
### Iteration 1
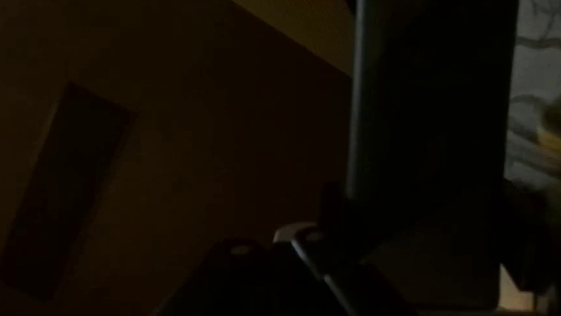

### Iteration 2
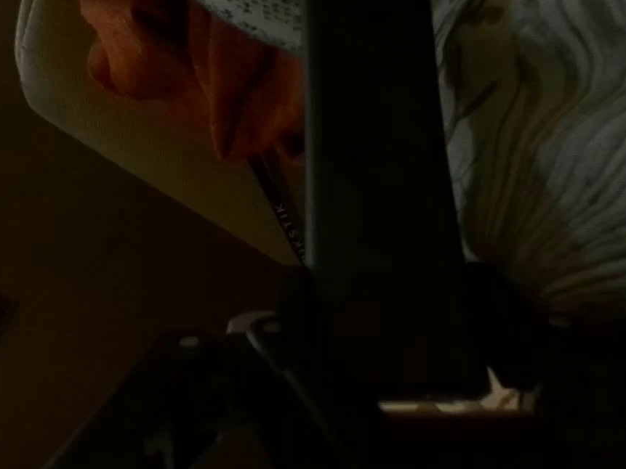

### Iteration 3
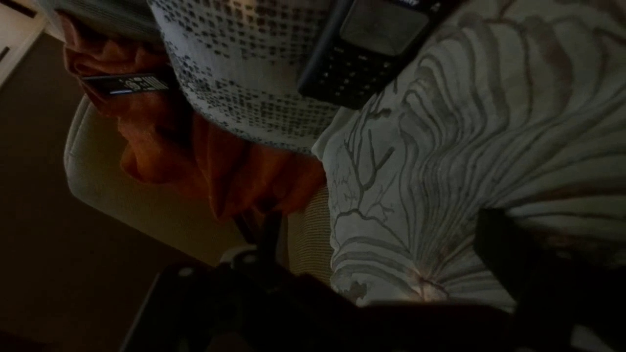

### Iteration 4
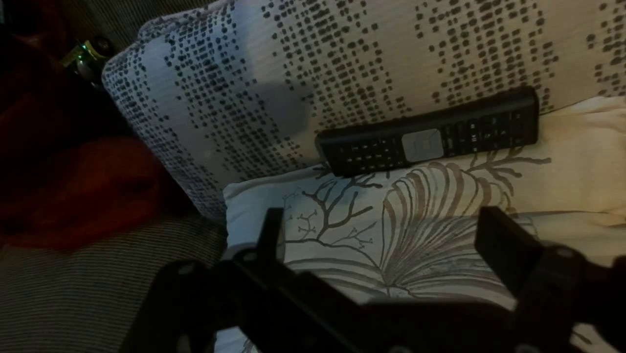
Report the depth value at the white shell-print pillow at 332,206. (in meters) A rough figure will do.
Roughly 0.4 m from the viewpoint.
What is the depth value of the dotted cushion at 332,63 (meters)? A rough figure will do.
I'd estimate 0.3 m.
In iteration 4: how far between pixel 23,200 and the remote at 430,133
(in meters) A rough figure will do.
It's about 0.6 m.
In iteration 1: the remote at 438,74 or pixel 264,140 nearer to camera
Closer: the remote at 438,74
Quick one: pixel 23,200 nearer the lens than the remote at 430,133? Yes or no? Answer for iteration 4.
no
